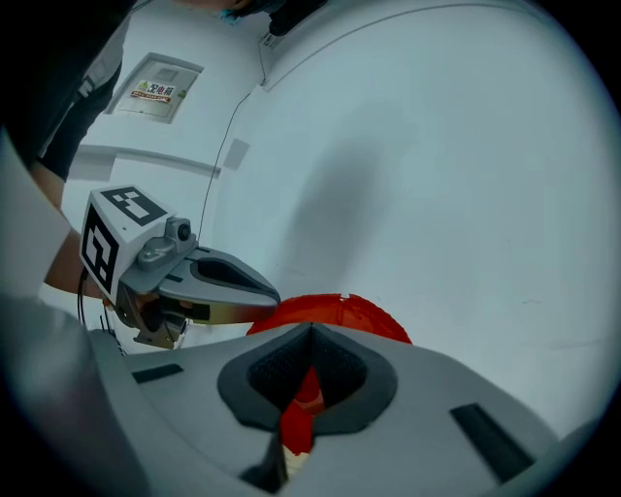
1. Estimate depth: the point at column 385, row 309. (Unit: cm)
Approximately 25.7 centimetres
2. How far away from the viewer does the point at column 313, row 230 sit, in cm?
Approximately 39.1 centimetres
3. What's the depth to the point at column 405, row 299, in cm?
Approximately 23.7 centimetres
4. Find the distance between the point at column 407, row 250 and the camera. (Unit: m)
Approximately 0.243 metres
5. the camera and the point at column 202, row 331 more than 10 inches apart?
Yes
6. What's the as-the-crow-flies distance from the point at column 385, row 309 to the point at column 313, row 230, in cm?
Approximately 25.4 centimetres
